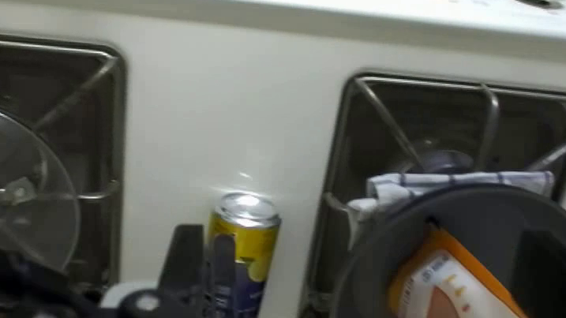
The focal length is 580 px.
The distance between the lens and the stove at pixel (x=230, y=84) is 44 centimeters.
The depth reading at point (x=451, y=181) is 46 centimeters.
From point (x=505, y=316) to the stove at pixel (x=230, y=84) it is 25 centimeters.
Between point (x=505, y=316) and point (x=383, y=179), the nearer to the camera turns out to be point (x=505, y=316).
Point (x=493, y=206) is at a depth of 46 centimeters.
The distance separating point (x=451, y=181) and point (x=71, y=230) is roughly 30 centimeters.
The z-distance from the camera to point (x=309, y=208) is 49 centimeters.
